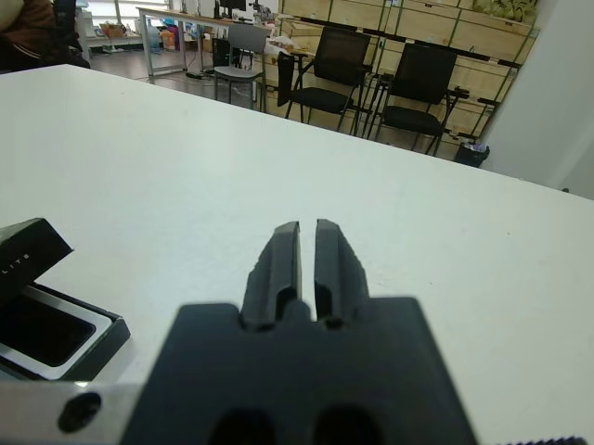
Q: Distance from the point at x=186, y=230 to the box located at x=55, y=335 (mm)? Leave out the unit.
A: 142
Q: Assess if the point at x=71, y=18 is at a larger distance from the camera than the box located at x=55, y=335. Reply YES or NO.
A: YES
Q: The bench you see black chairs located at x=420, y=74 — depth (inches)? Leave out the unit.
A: 94.1
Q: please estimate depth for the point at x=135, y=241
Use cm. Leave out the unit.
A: 25.8
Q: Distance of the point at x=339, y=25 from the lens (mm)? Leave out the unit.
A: 2665
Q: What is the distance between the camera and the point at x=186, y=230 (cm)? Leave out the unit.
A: 28.2
